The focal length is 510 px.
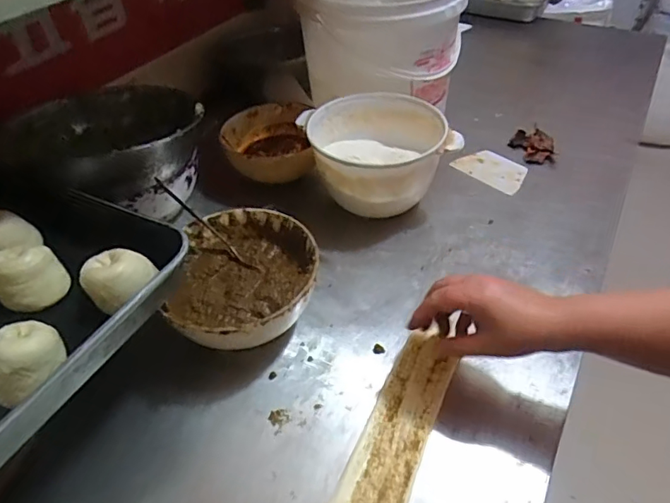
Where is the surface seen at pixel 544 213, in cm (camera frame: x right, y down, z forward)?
(30.1, -5.4, 71.0)

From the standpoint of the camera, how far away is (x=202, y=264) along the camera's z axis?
59.8 cm

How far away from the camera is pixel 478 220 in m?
0.71

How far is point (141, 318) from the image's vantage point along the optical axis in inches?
18.23

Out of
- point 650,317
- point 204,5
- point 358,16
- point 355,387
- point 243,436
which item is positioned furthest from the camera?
point 204,5

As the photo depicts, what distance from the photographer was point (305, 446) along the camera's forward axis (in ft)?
1.55

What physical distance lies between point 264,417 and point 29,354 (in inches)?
8.04

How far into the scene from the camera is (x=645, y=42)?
1176 mm

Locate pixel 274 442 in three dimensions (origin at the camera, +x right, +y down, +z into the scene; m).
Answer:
(-0.056, 0.176, 0.474)

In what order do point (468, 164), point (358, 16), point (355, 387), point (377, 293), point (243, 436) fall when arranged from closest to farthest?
point (243, 436) → point (355, 387) → point (377, 293) → point (358, 16) → point (468, 164)

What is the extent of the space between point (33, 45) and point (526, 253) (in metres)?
0.74

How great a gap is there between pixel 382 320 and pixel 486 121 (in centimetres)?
49.5

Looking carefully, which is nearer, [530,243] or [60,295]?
[60,295]

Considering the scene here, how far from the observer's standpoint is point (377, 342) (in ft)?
1.87

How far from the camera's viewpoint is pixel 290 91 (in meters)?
0.91

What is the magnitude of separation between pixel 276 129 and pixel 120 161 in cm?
31.2

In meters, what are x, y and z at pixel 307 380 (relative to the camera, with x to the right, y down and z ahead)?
(-0.028, 0.134, 0.530)

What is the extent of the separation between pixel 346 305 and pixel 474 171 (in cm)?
34.1

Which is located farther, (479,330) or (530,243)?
(530,243)

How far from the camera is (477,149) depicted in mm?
838

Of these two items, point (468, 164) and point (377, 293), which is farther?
point (468, 164)

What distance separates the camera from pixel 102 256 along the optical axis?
482 millimetres

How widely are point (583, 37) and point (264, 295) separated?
107.0 centimetres
